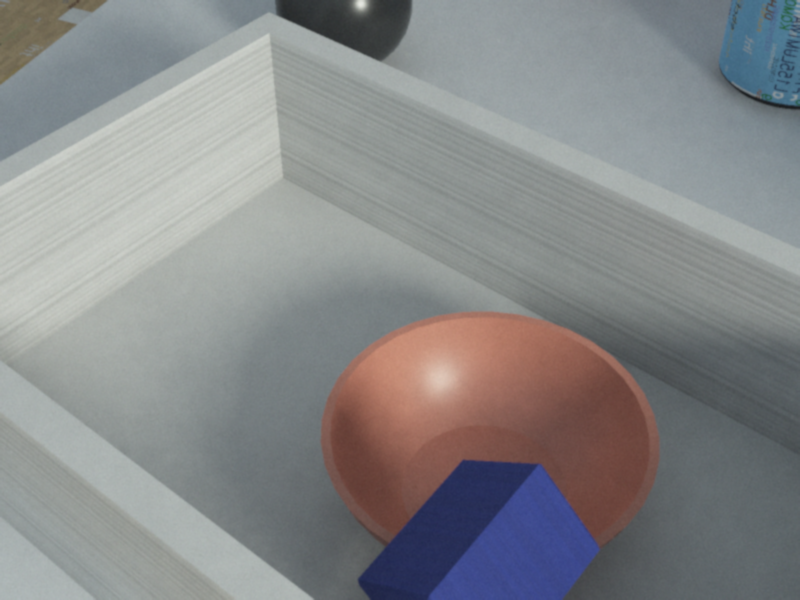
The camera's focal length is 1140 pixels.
So how far is the block near 485,540 from the bowl near 488,413? Reply in plain English.
It's about 12.1 cm.
The block near 485,540 vs the spot at pixel 80,265: is the first one nearer the camera? Write 1 for yes and 0 for no.
1
How far back from the lens is the bowl near 488,413? Reply in plain English.
The camera is 39.5 cm from the bowl near 488,413.
In terms of depth, which comes first from the camera: the spot at pixel 194,557 or the spot at pixel 116,102? Reply in plain English.
the spot at pixel 194,557
Is the spot at pixel 185,276 in excess of 91 cm from the lens? Write 1 for yes and 0 for no.
0
How far is the spot at pixel 287,105 located from the spot at pixel 429,321? Reply in plain English.
It comes to 13.4 cm.
How far back from the lens is the spot at pixel 429,321? Reply in plain English.
38.8 cm.
Given the spot at pixel 714,4 and the spot at pixel 287,105, return the one farther from the camera. Reply in plain English.
That would be the spot at pixel 714,4.
